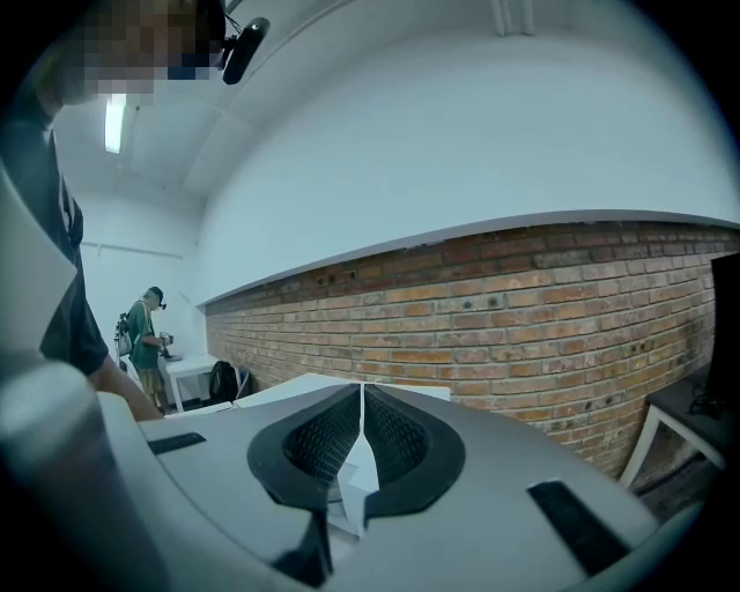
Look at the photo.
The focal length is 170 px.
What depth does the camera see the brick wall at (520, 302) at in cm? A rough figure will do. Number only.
46
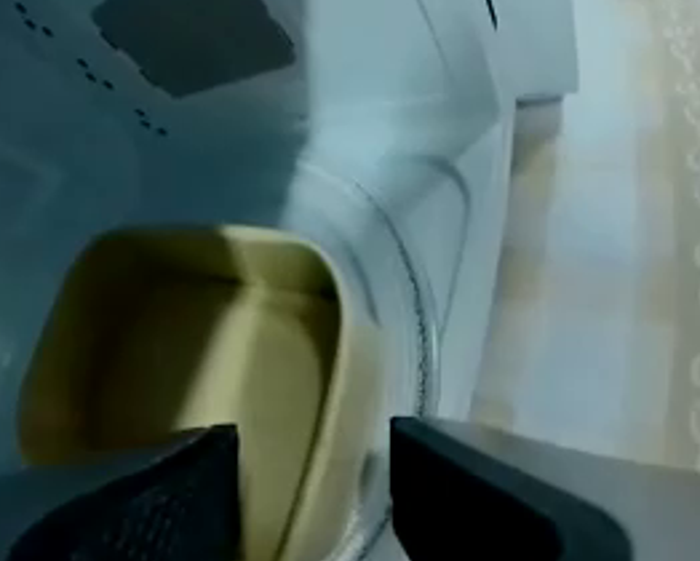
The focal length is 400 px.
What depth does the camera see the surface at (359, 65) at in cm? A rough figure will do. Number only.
16
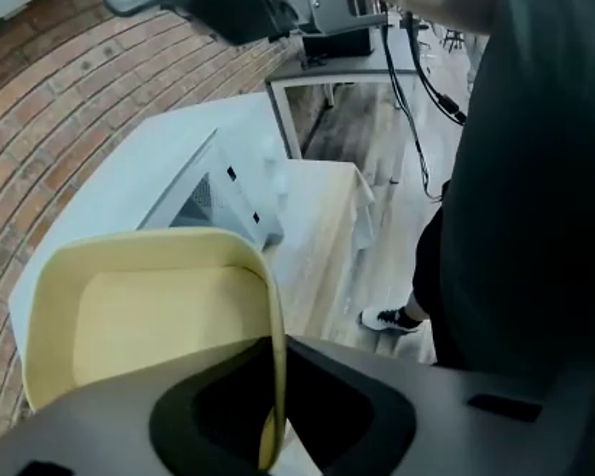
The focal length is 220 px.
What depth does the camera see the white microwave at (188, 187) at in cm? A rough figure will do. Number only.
22
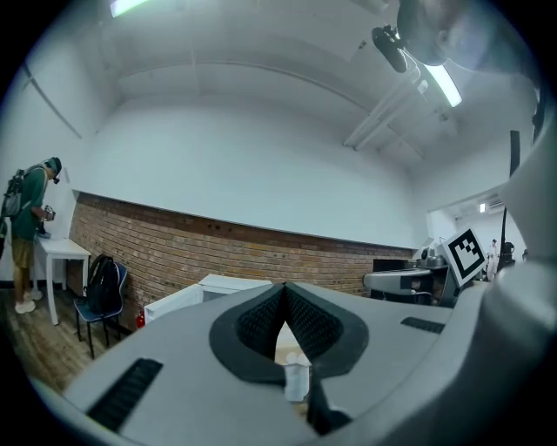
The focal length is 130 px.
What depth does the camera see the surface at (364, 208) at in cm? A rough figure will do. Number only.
147
